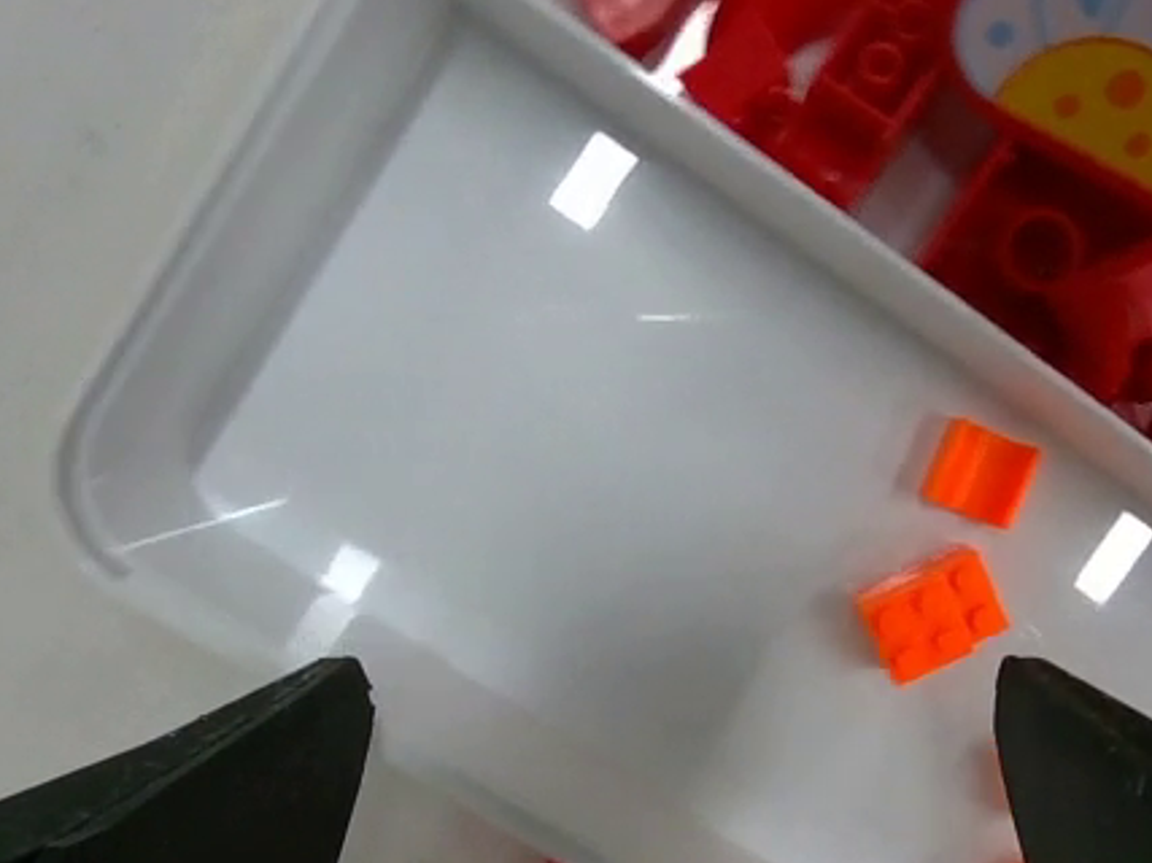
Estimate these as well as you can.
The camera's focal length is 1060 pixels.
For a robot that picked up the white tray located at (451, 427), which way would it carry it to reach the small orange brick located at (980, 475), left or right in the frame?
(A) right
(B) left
(A) right
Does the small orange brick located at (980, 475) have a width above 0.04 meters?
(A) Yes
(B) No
(B) No
